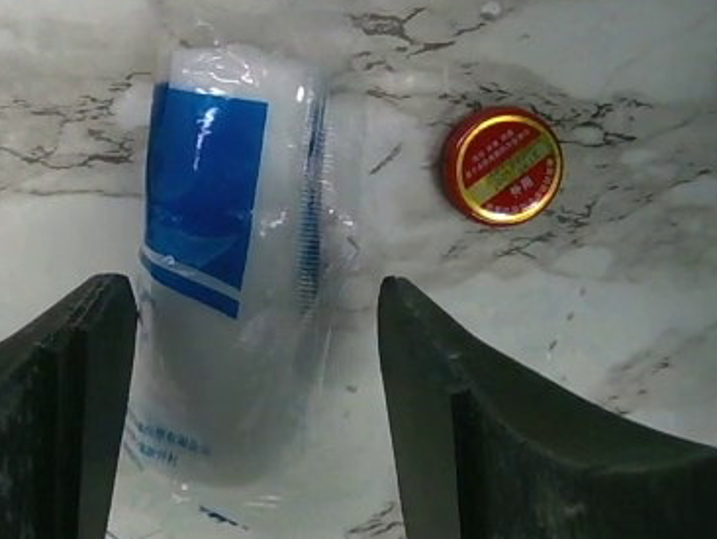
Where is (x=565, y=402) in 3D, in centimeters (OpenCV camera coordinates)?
(2.3, 1.5, 9.0)

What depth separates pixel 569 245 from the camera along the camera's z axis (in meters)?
0.181

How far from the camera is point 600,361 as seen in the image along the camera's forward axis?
0.620ft

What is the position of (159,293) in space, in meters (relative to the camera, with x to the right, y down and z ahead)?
(-0.037, 0.004, 0.142)

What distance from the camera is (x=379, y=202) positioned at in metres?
0.171

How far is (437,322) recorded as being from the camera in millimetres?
118

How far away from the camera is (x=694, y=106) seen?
179 millimetres

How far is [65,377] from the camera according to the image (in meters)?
0.102

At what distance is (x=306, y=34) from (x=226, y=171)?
43mm

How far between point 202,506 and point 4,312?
6.3 centimetres

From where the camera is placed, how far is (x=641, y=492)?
46 mm

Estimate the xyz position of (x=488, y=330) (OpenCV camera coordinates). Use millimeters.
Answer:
(29, 14, 182)

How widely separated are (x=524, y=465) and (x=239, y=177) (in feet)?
0.279

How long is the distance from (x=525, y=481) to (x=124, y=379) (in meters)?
0.093

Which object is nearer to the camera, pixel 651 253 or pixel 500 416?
pixel 500 416

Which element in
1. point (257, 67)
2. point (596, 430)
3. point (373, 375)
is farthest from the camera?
point (373, 375)

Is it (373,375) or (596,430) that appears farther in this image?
(373,375)

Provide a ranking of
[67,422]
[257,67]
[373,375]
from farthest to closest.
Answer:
[373,375], [257,67], [67,422]

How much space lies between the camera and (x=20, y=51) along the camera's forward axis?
0.151m

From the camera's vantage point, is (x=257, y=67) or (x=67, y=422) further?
(x=257, y=67)

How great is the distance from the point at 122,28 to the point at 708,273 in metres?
0.145

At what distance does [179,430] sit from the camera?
0.147m

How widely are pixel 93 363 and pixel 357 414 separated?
0.079 m
